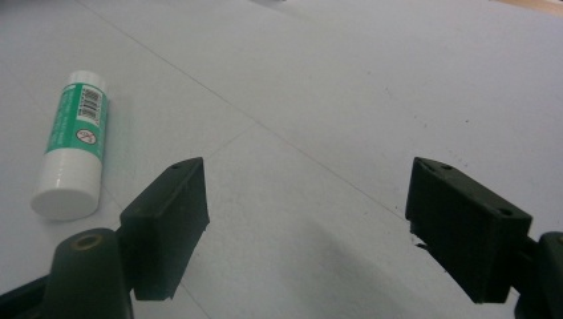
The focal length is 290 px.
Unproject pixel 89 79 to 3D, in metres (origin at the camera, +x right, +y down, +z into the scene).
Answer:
(-0.121, -0.050, 0.181)

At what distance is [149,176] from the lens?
0.527 ft

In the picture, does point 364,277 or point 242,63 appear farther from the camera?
point 242,63

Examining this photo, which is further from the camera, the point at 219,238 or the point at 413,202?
the point at 219,238

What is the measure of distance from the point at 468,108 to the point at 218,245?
185mm

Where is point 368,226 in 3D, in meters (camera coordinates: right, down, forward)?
(0.043, 0.033, 0.142)

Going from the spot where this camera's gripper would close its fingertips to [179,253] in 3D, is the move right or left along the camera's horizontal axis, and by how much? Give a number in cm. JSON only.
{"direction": "left", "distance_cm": 3.5}

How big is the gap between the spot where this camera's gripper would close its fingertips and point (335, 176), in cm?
5.3

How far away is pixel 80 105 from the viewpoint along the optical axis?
0.162 meters

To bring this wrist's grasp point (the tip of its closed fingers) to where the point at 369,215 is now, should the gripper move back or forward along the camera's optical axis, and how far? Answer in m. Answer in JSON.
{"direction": "forward", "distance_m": 0.033}

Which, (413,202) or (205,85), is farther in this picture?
(205,85)

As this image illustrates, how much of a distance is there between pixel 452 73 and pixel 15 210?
29.4 centimetres

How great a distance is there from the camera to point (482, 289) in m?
0.068

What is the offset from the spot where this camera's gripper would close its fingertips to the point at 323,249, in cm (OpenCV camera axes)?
(1.1, 3.5, 2.2)

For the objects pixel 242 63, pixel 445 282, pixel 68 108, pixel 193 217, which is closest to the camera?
pixel 193 217

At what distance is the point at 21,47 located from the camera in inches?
9.80

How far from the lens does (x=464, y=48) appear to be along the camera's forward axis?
0.245 metres

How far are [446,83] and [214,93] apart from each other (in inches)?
6.77

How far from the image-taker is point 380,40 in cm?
25.3

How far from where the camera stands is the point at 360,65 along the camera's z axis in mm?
229

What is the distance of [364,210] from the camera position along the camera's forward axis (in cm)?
14.7

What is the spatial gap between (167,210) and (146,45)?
23.0 centimetres

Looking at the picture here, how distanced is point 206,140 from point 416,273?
5.23 inches

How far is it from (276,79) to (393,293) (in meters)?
0.160

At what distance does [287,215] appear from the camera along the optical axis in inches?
5.72

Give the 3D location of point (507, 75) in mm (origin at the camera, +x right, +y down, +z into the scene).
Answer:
(175, -65, 221)

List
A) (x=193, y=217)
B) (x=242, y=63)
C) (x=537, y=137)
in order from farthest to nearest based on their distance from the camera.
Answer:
(x=242, y=63) → (x=537, y=137) → (x=193, y=217)
